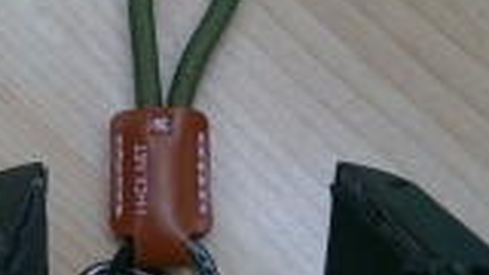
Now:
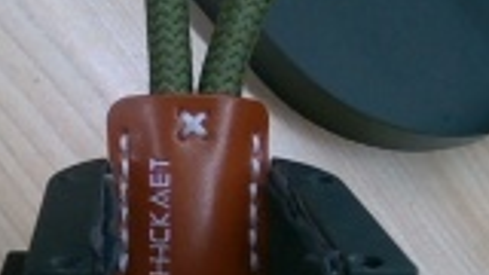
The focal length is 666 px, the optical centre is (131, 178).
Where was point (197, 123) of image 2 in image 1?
moved
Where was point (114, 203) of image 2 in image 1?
on the gripper
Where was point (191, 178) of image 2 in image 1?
moved
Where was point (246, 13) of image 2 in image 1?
moved
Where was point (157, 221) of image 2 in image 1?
moved
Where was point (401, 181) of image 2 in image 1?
out of view
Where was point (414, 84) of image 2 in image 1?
out of view
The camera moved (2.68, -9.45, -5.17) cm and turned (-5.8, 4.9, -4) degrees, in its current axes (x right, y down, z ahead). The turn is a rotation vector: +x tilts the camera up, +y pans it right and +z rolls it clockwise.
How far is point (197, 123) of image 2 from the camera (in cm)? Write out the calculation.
Same point in image 1: it moved, so can't triangulate
Depth by eye ≈ 8.4 cm
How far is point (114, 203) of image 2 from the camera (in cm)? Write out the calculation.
Same point in image 1: it moves with the camera, so can't triangulate
Depth by eye ≈ 8.9 cm
